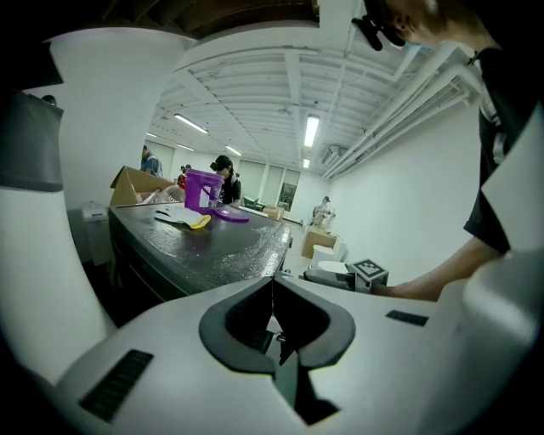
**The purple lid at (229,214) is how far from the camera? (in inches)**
21.6 in.

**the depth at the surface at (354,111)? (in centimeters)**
150.3 cm.

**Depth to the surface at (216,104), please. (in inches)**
80.7 in.

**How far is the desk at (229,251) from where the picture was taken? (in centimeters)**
28.1 cm.

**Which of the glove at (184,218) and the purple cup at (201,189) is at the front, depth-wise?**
The glove.

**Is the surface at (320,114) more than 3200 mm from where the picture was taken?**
No.

